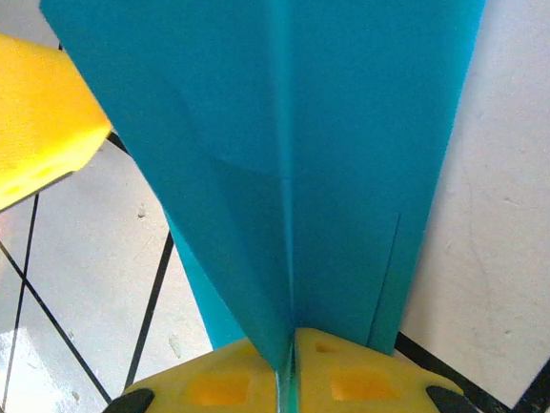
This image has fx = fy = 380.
Does point (264, 327) appear closer to the camera than point (76, 180) in this picture? yes
in the picture how much farther away point (222, 339) is than point (481, 334)
I need it in metres. A rough figure will do. Point (222, 339) is farther by 0.03 meters.
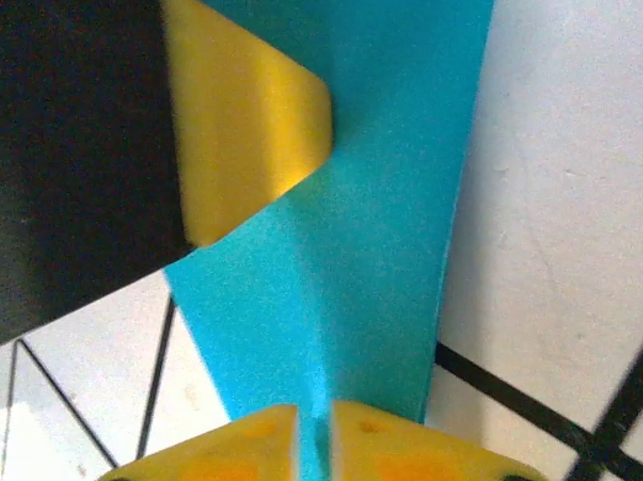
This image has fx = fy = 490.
Does point (81, 262) appear closer to the camera than point (388, 310) in this picture? yes
in the picture how much farther away point (173, 290) is than point (517, 65)
I need it in metres. A rough figure will do. Point (173, 290) is farther by 0.06 meters.
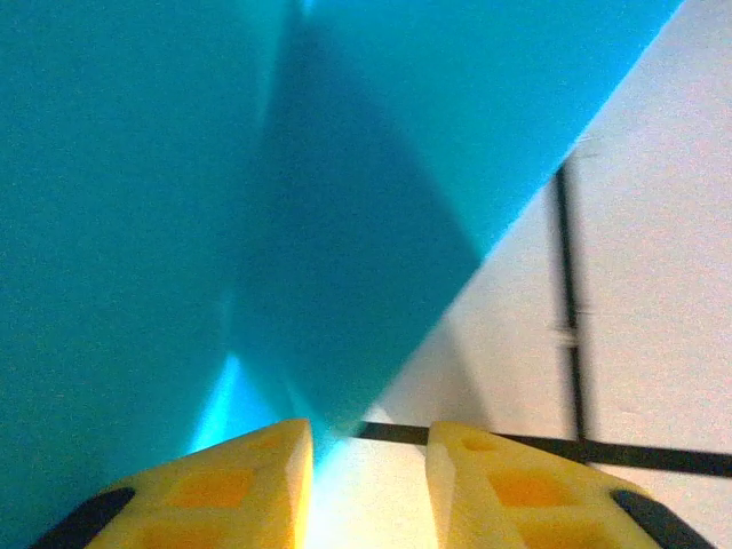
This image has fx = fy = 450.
Does point (372, 270) appear closer to the camera than point (581, 128) in this picture? no
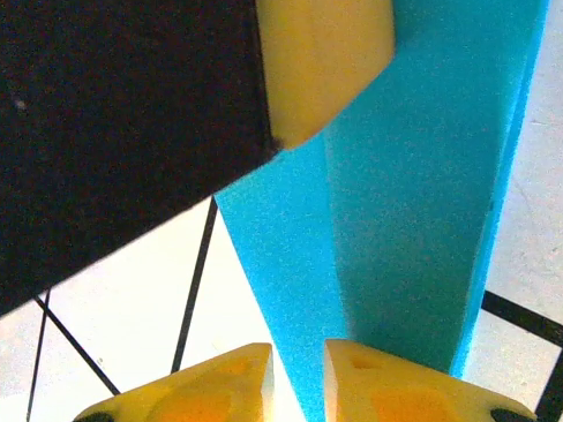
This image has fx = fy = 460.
Does point (466, 348) appear closer to the camera than point (68, 411) in this picture? yes
